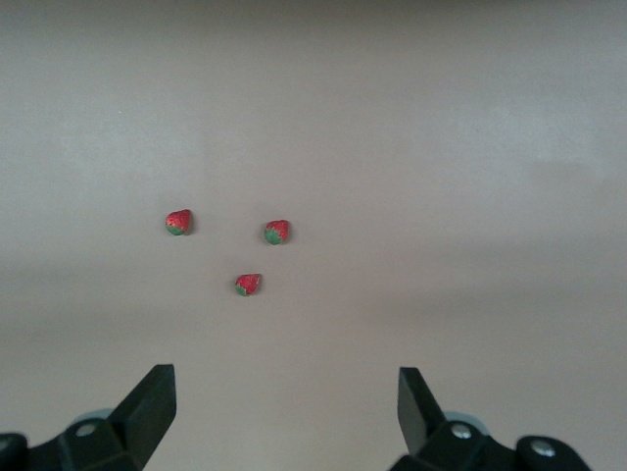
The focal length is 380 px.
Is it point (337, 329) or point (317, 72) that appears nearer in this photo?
point (317, 72)

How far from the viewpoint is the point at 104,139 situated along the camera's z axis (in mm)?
522

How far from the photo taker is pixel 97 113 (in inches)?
20.35

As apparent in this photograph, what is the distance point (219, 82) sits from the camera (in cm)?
51.5

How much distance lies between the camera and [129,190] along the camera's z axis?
53.4cm

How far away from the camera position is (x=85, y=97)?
0.51m

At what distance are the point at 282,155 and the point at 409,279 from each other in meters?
0.26

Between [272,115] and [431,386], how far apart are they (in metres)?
0.47

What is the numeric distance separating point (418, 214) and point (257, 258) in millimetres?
243

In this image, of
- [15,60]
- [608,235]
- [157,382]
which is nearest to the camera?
[157,382]

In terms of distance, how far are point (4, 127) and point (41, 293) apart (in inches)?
9.39

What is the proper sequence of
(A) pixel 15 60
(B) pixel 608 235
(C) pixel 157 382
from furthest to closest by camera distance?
(B) pixel 608 235, (A) pixel 15 60, (C) pixel 157 382

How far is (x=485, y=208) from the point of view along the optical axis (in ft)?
1.80

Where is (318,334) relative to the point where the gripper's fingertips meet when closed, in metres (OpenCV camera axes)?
(0.015, 0.087, 0.410)

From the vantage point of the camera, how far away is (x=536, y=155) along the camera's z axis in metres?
0.54

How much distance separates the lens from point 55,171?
0.53 meters

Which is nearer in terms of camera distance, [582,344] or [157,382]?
[157,382]

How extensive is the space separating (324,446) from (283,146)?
470 millimetres

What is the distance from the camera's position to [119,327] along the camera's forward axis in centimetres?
56.4

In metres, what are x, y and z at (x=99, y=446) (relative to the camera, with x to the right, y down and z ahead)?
(-0.057, 0.056, 0.099)

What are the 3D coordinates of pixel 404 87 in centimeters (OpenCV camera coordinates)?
(12.2, -20.6, 52.2)

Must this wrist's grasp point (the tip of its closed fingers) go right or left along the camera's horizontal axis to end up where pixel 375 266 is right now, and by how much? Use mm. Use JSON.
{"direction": "right", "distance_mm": 99}

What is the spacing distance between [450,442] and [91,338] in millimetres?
604

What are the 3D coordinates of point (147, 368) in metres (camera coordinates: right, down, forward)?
(-0.257, 0.200, 0.574)

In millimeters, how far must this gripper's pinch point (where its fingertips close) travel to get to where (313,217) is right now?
393

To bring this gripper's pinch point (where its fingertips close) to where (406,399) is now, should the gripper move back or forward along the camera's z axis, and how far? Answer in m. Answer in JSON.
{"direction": "back", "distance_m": 0.028}

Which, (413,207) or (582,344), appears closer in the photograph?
(413,207)
